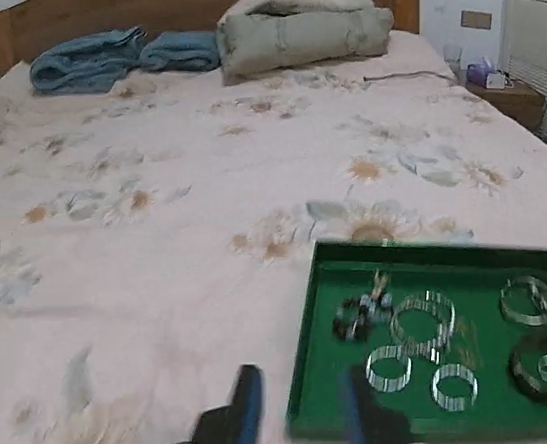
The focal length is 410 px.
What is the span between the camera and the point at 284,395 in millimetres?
311

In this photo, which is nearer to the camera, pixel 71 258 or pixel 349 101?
pixel 71 258

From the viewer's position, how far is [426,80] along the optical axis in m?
1.11

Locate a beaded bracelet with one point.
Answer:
[356,317]

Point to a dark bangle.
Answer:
(540, 366)

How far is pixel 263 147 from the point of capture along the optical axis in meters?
0.75

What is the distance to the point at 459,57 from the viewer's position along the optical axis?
5.105 feet

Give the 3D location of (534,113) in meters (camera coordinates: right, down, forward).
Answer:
(1.056, -0.481, 1.405)

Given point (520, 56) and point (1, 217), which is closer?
point (1, 217)

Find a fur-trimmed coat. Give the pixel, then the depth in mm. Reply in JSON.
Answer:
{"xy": [301, 34], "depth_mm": 1128}

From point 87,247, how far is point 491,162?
2.192ft

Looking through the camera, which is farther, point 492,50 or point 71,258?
point 492,50

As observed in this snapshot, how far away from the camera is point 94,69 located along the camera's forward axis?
4.048 ft

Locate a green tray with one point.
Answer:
[466, 421]

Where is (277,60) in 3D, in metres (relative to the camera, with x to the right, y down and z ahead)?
(0.006, -0.481, 1.156)

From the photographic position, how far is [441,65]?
1.20 metres

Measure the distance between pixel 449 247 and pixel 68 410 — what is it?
1.356ft

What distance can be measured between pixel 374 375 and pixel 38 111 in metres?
1.35

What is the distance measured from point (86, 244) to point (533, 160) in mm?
770

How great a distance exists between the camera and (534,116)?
1.42 meters

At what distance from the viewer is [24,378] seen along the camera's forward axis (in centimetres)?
33.8
